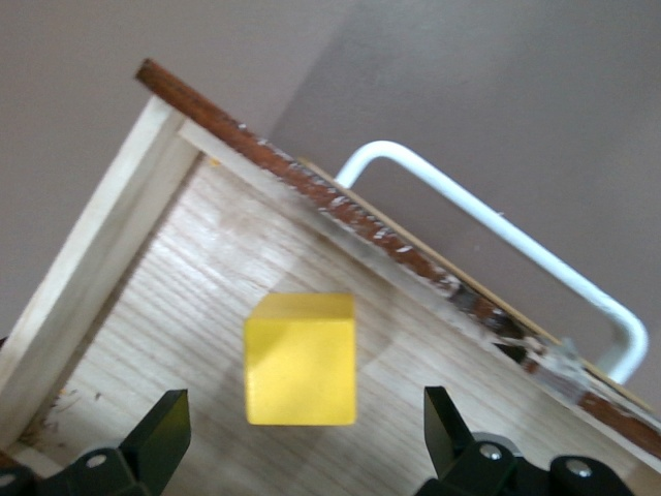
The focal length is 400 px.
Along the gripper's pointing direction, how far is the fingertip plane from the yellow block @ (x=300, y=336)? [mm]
7 millimetres
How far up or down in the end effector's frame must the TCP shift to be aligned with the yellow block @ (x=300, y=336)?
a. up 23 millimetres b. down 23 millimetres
a
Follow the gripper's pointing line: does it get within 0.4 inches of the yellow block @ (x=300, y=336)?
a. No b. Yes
a
